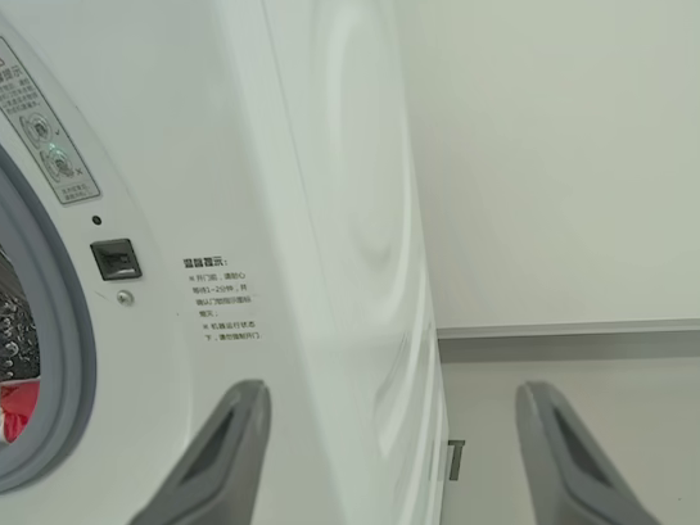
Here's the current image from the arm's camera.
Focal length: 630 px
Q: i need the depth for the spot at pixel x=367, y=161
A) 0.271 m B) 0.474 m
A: B) 0.474 m
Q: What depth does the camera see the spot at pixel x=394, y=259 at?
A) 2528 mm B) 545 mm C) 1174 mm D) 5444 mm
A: B) 545 mm
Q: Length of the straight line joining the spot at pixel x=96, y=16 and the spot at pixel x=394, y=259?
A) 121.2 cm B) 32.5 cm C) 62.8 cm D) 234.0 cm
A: B) 32.5 cm
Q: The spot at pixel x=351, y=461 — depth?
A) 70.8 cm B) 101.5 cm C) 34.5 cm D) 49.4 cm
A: C) 34.5 cm
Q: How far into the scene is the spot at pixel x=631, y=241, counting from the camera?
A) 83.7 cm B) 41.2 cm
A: A) 83.7 cm
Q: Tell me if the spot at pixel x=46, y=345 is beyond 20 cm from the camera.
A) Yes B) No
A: A) Yes
